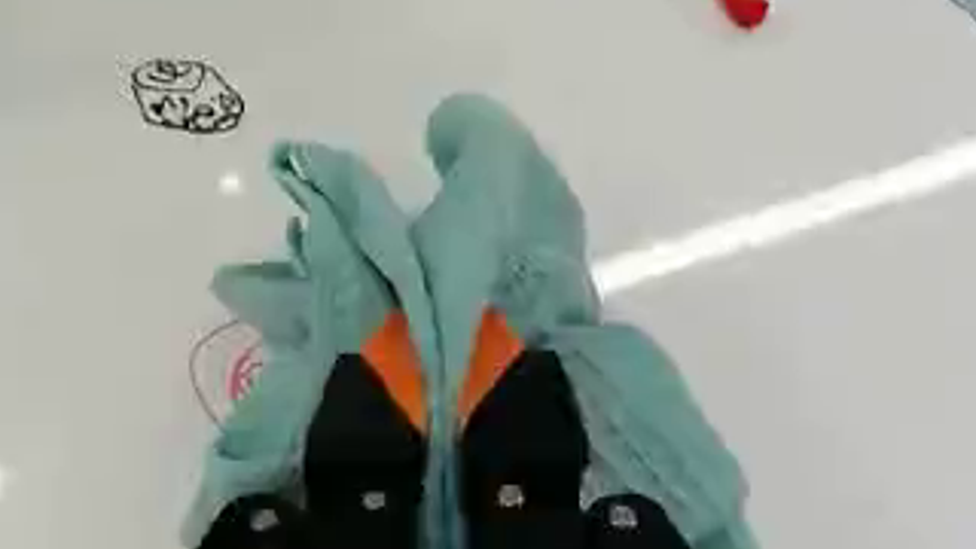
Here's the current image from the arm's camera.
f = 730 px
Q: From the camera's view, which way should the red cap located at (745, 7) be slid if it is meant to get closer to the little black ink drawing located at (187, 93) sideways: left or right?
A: left
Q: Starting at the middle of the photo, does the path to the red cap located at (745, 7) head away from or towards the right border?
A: towards
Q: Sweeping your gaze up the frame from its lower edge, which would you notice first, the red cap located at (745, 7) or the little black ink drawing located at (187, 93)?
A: the little black ink drawing
